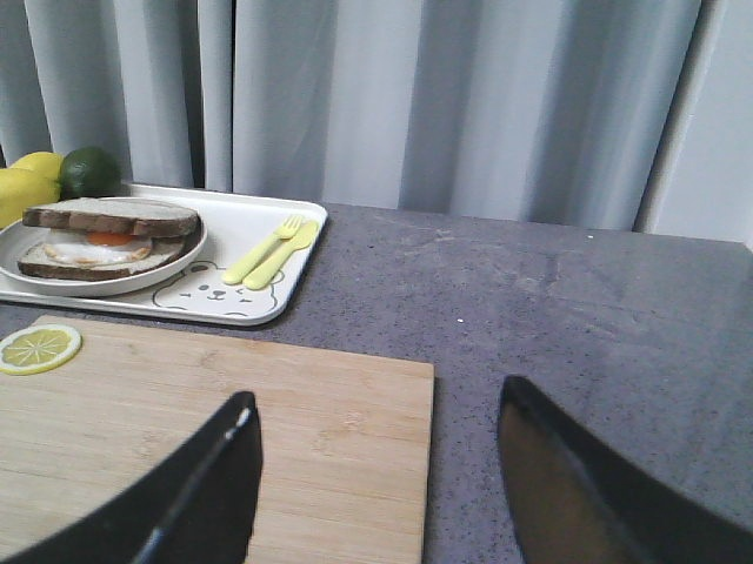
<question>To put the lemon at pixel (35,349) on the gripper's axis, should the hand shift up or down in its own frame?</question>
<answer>Down</answer>
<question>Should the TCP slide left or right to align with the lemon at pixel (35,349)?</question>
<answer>Left</answer>
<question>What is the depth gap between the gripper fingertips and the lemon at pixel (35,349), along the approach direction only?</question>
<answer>0.291 metres</answer>
